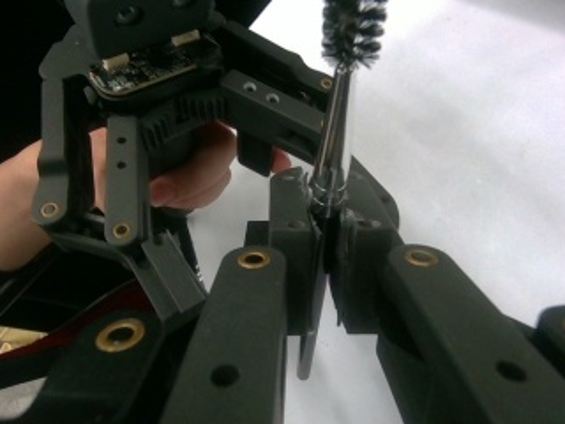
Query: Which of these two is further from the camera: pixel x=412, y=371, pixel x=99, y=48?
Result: pixel x=99, y=48
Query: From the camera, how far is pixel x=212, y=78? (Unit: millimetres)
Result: 150
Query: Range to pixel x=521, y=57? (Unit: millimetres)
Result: 190
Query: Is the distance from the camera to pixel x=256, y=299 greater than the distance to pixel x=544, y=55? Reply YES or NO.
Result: NO.
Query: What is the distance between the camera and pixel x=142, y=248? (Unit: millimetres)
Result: 115
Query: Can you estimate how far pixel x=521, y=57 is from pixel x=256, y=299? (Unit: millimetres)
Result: 201
